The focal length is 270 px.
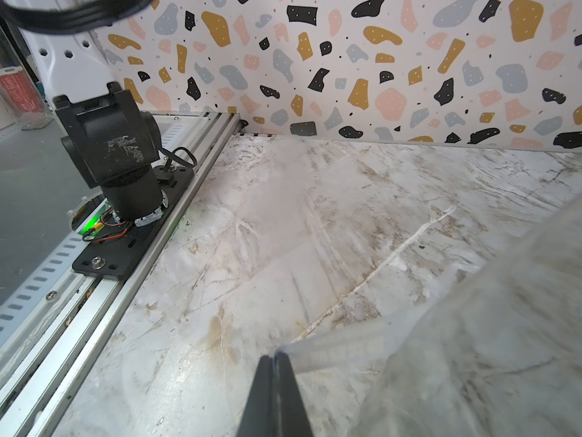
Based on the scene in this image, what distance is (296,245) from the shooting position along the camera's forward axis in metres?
0.325

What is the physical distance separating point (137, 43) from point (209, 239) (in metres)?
0.453

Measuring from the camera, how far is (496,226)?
0.346 m

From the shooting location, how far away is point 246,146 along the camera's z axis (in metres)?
0.489

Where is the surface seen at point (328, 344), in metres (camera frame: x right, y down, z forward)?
(0.032, 0.106, 0.244)

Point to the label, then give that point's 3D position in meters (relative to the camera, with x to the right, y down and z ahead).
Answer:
(336, 343), at (0.040, 0.105, 0.245)

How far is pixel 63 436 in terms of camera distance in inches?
7.63

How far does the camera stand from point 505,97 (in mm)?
500

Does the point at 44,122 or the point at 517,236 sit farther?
the point at 44,122

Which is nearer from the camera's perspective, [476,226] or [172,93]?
[476,226]

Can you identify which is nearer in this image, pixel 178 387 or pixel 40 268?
pixel 178 387

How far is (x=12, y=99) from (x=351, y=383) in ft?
2.702

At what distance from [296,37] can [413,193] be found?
0.330m

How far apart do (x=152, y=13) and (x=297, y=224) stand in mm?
476

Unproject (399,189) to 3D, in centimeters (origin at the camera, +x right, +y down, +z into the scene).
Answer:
(15.5, -3.9, 39.8)

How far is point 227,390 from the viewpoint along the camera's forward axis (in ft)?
0.714

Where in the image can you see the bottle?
(519,309)

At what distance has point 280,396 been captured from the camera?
0.073 metres

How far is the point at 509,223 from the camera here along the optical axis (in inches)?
13.73
